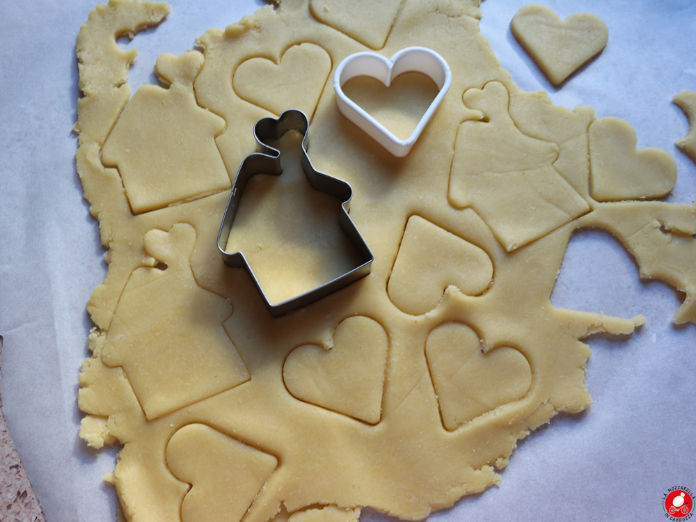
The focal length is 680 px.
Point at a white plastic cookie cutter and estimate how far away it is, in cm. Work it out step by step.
Pixel: (386, 76)
Edge pixels: (342, 113), (446, 62)
Size in the image = sqrt((446 - 342)^2 + (113 - 62)^2) = 116 px
True size: about 4.5 cm
Distance = focal length * true size / size in the image = 680 * 4.5 / 116 = 26.4 cm
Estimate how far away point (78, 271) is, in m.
0.259
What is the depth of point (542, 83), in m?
0.277
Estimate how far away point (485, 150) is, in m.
0.261
